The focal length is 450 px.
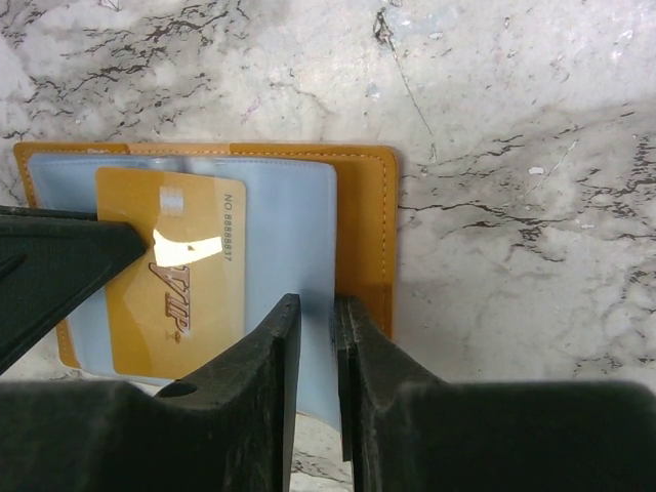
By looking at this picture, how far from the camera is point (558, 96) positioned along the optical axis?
114 mm

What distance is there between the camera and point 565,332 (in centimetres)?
13.1

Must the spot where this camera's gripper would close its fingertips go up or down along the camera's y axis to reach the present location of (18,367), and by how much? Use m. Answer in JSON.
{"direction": "down", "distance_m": 0.047}

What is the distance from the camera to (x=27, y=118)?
186 mm

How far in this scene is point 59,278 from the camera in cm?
14.9

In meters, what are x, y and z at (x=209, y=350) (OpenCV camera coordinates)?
(-0.045, 0.040, 0.171)

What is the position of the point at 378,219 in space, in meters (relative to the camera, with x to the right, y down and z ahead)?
(0.016, -0.008, 0.140)

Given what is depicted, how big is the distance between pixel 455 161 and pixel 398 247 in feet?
0.11

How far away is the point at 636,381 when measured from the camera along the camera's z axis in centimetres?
12.7

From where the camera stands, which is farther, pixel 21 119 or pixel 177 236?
pixel 21 119

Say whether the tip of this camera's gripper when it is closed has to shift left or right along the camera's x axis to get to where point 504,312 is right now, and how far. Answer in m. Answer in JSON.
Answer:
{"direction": "right", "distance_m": 0.058}

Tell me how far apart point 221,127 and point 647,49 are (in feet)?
0.41

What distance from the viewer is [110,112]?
0.555 ft

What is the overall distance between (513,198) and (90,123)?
0.16 metres

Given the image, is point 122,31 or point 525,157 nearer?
point 525,157

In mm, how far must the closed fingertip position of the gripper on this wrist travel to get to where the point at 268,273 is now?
21

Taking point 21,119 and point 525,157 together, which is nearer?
point 525,157

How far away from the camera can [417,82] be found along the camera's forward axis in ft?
0.41

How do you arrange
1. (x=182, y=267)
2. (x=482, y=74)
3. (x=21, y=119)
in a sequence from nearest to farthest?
(x=482, y=74)
(x=182, y=267)
(x=21, y=119)

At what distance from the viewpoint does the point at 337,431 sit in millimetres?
175

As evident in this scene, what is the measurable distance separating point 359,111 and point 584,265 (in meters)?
0.08

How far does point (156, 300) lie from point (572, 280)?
0.469 feet

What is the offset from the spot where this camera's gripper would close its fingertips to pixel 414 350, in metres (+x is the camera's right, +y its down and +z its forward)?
(0.033, 0.016, 0.002)

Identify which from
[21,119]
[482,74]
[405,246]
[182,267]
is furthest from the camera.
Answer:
[21,119]

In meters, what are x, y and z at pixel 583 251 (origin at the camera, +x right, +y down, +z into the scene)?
(0.072, 0.002, 0.122)

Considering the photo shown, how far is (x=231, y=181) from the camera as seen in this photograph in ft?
0.49
